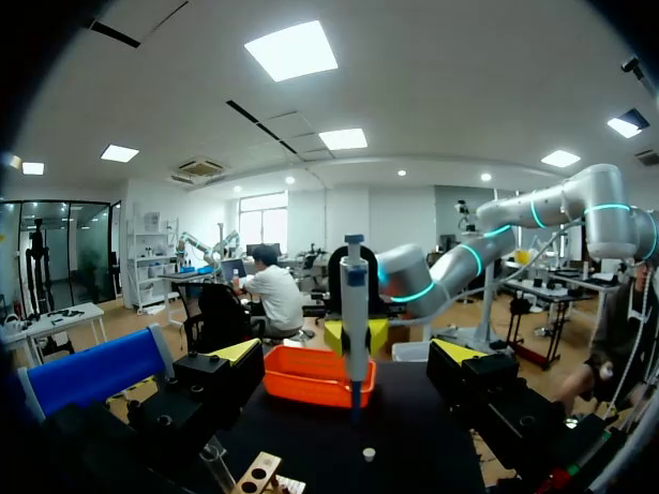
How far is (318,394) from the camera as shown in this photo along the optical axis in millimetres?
452

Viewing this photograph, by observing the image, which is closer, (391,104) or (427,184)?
(391,104)

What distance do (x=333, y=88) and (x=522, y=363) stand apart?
3.262 metres

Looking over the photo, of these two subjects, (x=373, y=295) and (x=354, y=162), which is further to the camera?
(x=354, y=162)

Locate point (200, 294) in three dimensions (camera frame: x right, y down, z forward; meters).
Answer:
(-0.782, 0.273, 1.200)

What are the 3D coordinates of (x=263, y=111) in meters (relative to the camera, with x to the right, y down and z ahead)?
(-0.765, -1.522, 2.161)

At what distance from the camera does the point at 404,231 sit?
506.1cm

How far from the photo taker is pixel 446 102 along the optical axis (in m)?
1.821

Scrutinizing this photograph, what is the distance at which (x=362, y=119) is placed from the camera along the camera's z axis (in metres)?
2.448

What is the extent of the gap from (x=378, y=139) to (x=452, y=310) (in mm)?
3013

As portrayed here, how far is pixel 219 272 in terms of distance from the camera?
8.834ft

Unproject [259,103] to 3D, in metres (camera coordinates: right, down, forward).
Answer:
(-0.755, -1.521, 1.979)

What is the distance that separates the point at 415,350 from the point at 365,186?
4250 millimetres

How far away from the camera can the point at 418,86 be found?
65.15 inches

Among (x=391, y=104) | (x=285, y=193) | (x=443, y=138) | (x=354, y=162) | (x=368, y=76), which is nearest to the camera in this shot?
(x=368, y=76)

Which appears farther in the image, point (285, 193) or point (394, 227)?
point (285, 193)

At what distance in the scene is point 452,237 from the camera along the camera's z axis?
4.721 metres

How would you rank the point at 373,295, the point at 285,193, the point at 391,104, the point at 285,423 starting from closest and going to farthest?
1. the point at 373,295
2. the point at 285,423
3. the point at 391,104
4. the point at 285,193

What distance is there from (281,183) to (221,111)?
298.7cm

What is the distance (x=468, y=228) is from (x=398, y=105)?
151.8cm

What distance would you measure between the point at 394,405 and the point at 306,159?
3.933m

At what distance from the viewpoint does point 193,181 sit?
4.197 metres

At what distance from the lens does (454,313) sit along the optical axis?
3206 mm
